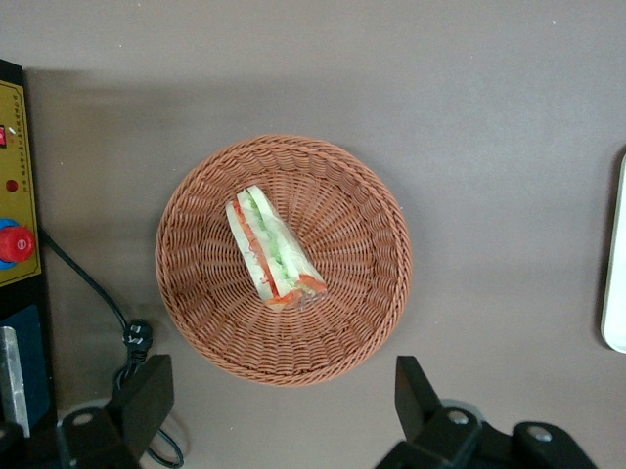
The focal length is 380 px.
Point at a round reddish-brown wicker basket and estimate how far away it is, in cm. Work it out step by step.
Location: (382, 314)
Edges: (156, 260), (411, 260)
Size in pixels = 411 - 156 = 255 px
Physical size ≈ 28.9 cm
Distance = focal length · physical size / size in pixels = 380 · 28.9 / 255 = 43.1 cm
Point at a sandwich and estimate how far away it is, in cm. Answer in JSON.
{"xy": [272, 248], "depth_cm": 38.5}
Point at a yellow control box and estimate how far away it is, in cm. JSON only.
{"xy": [16, 194], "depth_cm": 43.9}
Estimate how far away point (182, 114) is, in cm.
45.8
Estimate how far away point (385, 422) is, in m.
0.52
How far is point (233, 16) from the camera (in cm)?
43.5
